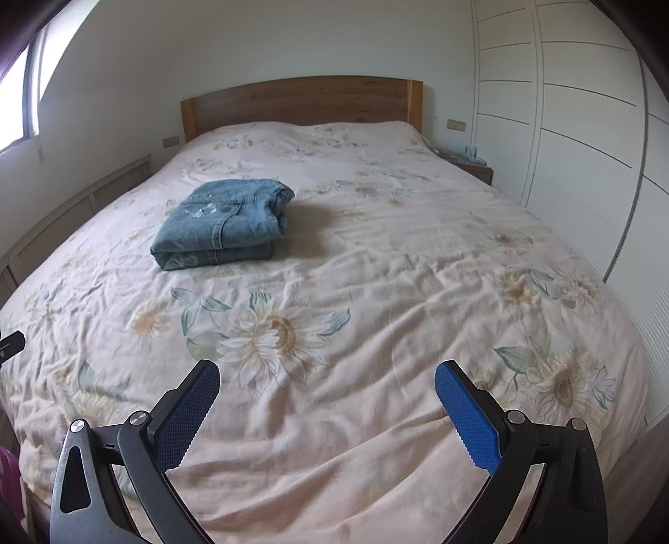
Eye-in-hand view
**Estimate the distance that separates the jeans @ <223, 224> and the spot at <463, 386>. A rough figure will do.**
39 cm

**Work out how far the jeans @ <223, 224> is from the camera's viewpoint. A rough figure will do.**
38 cm

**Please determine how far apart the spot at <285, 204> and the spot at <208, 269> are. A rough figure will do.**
19 cm

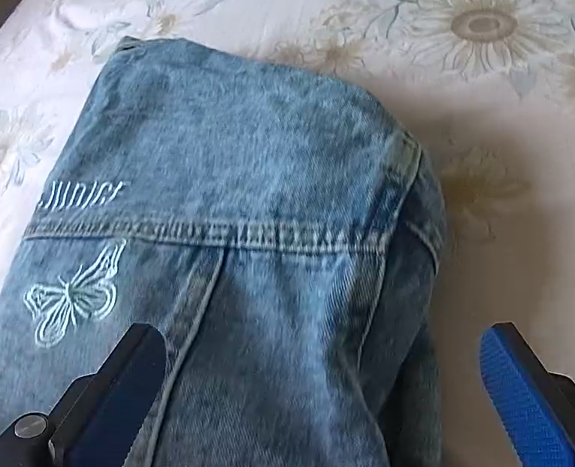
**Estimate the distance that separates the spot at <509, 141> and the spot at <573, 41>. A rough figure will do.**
11 cm

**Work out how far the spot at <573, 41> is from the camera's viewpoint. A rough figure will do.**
26 cm

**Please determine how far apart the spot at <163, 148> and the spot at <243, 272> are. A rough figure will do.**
9 cm

